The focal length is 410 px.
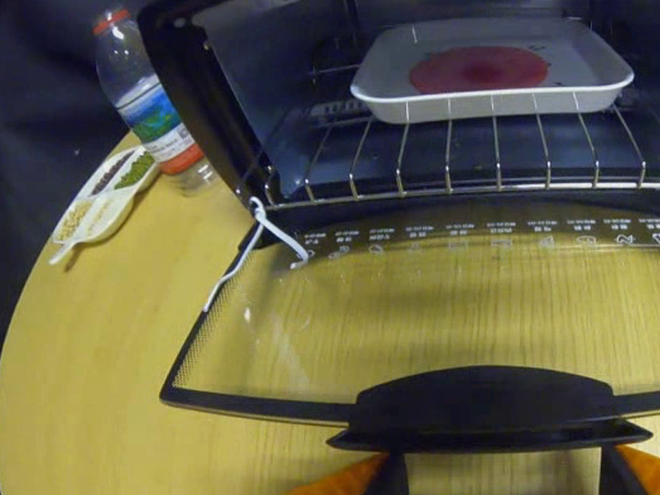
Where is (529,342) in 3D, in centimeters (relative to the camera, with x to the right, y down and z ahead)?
(9.2, 5.2, 17.3)

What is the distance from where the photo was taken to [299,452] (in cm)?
18.5

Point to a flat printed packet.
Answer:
(102, 197)

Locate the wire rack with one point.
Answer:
(478,153)

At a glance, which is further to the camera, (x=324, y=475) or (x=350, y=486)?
(x=324, y=475)

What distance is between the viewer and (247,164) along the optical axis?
23.1 cm

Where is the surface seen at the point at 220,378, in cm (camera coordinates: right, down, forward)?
(-7.0, 8.2, 22.8)

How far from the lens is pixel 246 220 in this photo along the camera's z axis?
1.061 ft

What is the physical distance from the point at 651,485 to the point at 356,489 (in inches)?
3.69

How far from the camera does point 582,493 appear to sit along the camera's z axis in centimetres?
11.8

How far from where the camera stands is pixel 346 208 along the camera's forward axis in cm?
24.5

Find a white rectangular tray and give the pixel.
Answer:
[491, 77]

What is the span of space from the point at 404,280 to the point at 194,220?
0.217 metres

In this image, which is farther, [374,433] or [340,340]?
[340,340]

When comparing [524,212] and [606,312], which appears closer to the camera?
[606,312]

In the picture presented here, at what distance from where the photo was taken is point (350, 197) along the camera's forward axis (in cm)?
22.8

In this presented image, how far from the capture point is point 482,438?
4.69 inches

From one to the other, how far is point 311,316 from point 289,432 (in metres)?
0.074

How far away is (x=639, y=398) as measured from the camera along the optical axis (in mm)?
126

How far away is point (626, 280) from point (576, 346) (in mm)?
53

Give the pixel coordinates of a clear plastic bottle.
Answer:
(144, 102)
